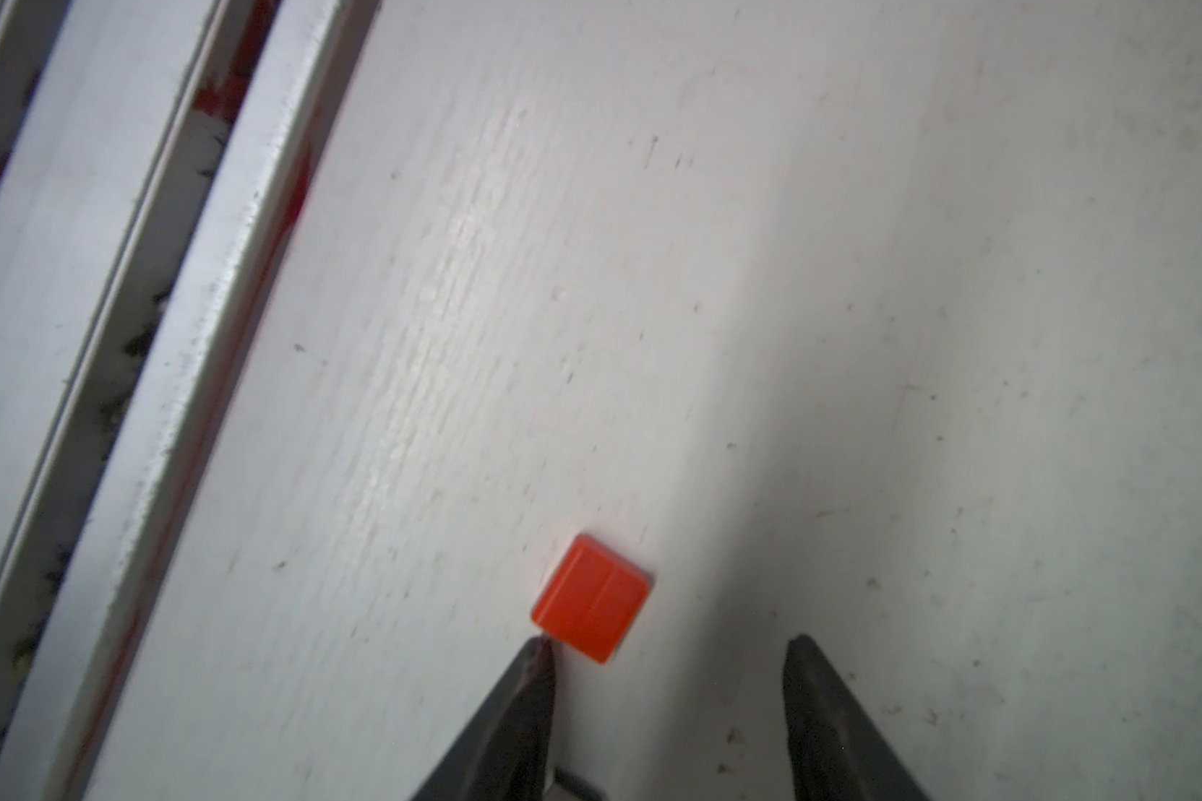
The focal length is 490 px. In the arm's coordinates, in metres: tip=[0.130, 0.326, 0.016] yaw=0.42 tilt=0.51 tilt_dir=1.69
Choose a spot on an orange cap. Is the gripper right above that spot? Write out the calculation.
Orange cap: at (590, 597)
Going straight down, the gripper lands at: (669, 646)
Error right in the picture ≈ -0.016 m
Error up in the picture ≈ 0.013 m
Picture right, in the arm's axes = (cos(yaw), sin(yaw)) = (cos(0.42), sin(0.42)) = (0.913, 0.408)
Picture up, in the arm's axes = (-sin(yaw), cos(yaw)) = (-0.408, 0.913)
Move = error right × picture right + error up × picture up = -0.016 × (0.913, 0.408) + 0.013 × (-0.408, 0.913) = (-0.020, 0.005) m
Target = tip + move = (0.130, 0.326) + (-0.020, 0.005) = (0.110, 0.331) m
Length of the move = √((-0.020)² + 0.005²) = 0.021 m
Lined up (within 0.02 m)? 0.021 ≥ 0.02, so no
